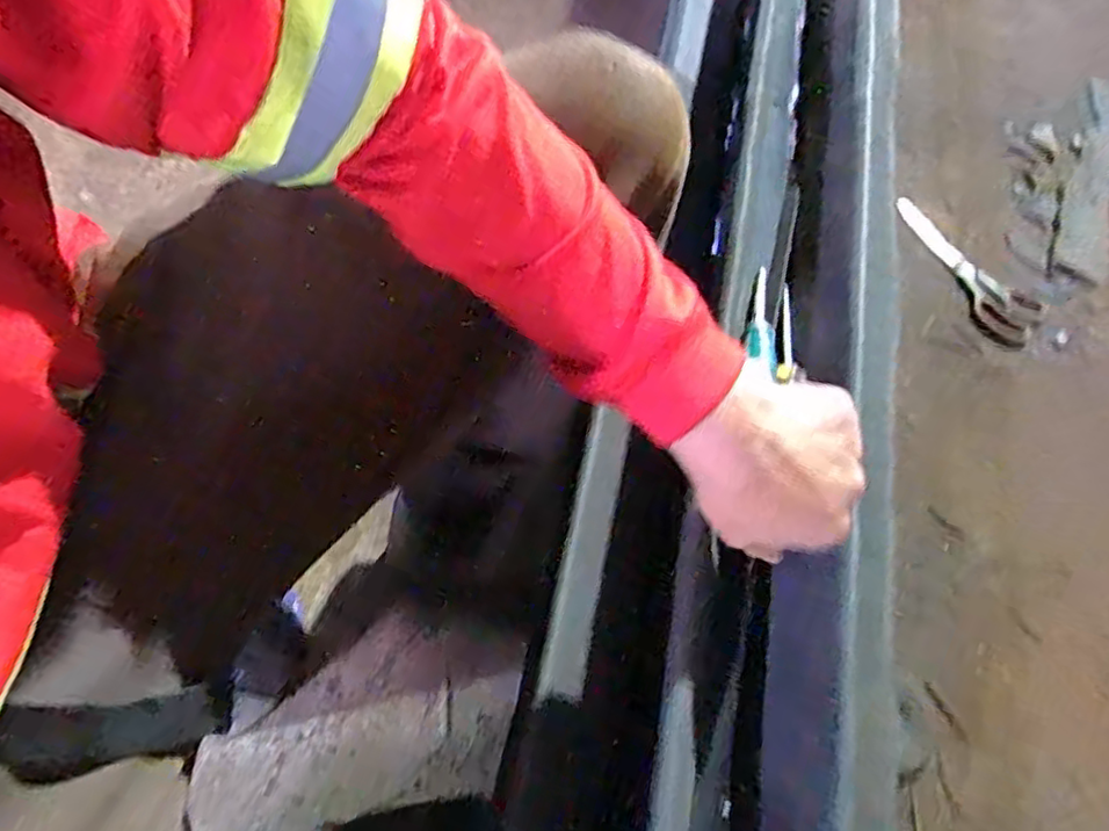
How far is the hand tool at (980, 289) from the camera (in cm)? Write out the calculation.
Opposite edges: (894, 203), (1041, 320)
Real size across the line of sight ≈ 22.8 cm
Size in the image = √((1041 − 894)² + (320 − 203)²) = 188 px
Focal length ≈ 710 px
Distance from the camera = focal length × real size / size in the image = 710 × 22.8 / 188 = 86.1 cm
